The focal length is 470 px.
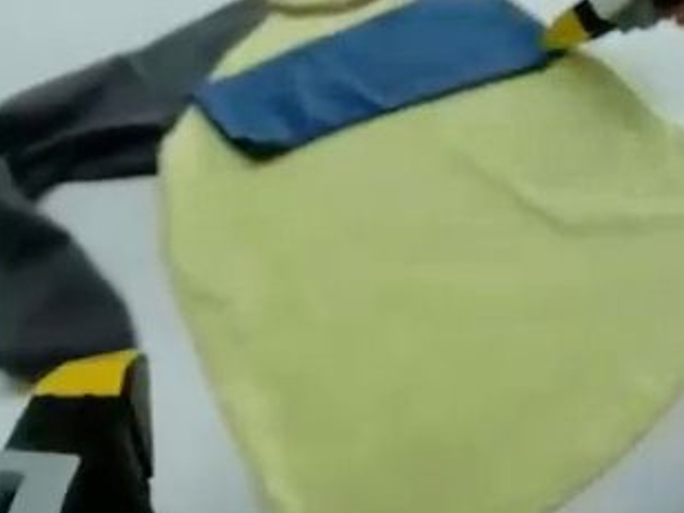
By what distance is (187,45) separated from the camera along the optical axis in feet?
1.088

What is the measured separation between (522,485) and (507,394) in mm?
42

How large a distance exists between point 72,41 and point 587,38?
447 mm

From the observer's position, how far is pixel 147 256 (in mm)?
228

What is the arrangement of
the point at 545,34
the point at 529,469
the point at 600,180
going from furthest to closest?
1. the point at 545,34
2. the point at 600,180
3. the point at 529,469

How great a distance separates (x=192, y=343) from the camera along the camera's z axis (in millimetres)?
204

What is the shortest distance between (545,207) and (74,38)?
1.348 feet

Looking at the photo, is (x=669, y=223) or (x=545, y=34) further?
(x=545, y=34)

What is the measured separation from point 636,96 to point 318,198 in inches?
10.55

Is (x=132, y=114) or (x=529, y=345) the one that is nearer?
(x=529, y=345)

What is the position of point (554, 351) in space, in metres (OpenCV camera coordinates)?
(0.094, 0.047, 0.198)

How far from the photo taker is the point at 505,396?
0.188 meters

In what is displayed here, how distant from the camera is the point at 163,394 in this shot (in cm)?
19.0

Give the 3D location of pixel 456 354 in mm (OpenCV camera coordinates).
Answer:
(48, 44, 200)

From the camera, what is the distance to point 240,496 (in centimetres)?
16.8

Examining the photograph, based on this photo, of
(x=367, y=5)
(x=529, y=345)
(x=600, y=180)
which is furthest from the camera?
(x=367, y=5)

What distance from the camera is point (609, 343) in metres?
0.198

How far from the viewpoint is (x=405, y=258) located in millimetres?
228

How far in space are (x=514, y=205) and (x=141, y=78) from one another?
0.268m

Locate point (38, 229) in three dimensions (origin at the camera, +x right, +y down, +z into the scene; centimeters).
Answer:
(-16.4, -0.5, 21.6)

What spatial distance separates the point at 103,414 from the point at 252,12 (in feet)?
1.182

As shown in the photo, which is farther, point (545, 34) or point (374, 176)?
point (545, 34)

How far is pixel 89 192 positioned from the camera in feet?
0.824
